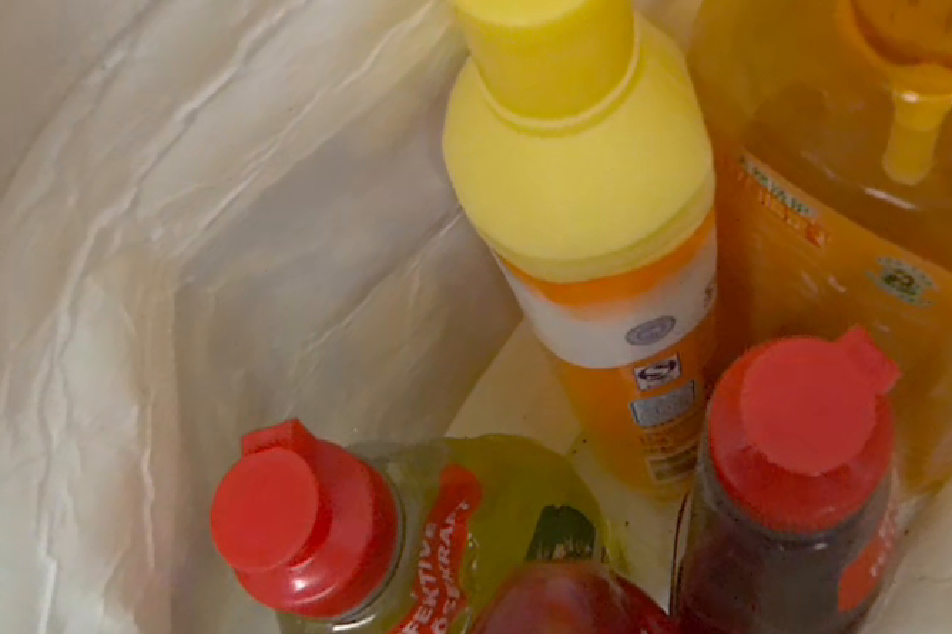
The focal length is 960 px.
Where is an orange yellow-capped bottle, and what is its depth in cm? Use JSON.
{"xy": [573, 118], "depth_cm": 15.8}
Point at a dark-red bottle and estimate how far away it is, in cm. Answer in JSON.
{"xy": [791, 527], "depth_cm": 16.3}
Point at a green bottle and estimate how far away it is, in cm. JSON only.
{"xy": [384, 540], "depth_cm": 17.0}
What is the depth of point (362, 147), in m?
0.190
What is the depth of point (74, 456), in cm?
15.7
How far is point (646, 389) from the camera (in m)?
0.226
